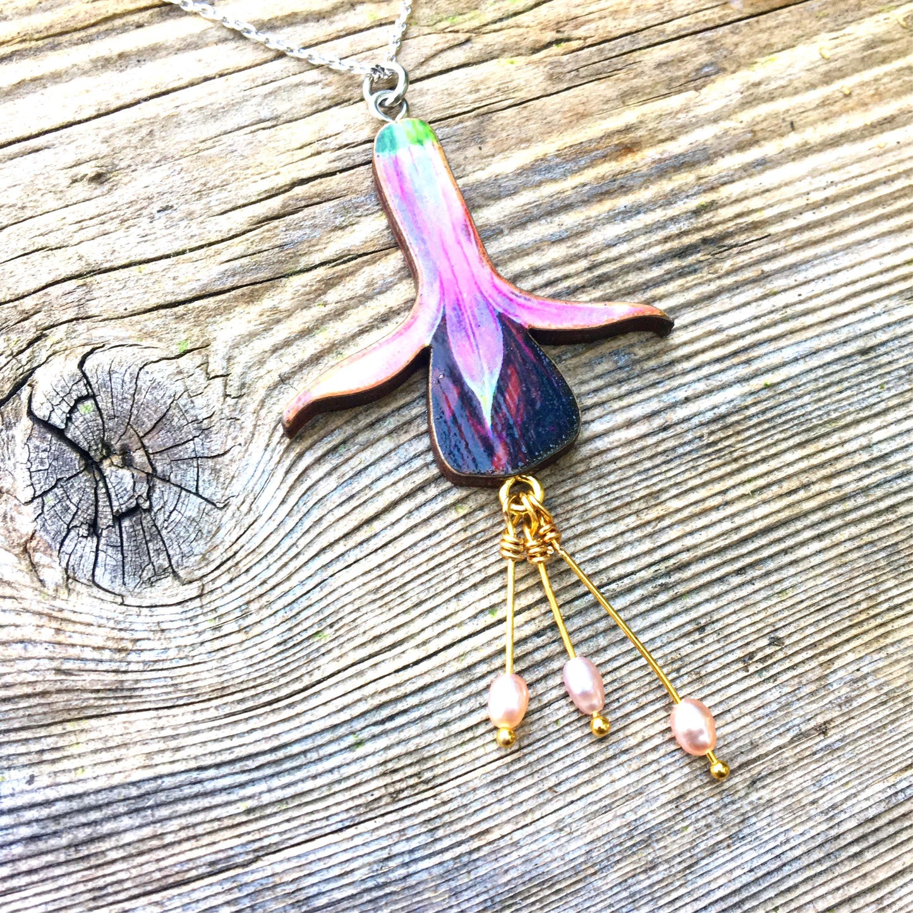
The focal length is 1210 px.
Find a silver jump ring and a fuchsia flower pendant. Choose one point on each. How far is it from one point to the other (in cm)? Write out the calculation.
Silver jump ring: pixel (386, 96), depth ≈ 15.5 cm
Fuchsia flower pendant: pixel (492, 401), depth ≈ 13.9 cm
Gap in the image plane ≈ 4.2 cm
Depth gap = 15.5 - 13.9 = 1.6 cm
Straight-line distance = √(gap in the image plane² + depth gap²) = √(4.2² + 1.6²) = 4.5 cm
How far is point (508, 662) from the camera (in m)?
0.13
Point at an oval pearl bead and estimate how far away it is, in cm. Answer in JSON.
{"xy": [694, 726], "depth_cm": 13.2}
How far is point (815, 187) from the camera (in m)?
0.16
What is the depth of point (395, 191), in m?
0.15
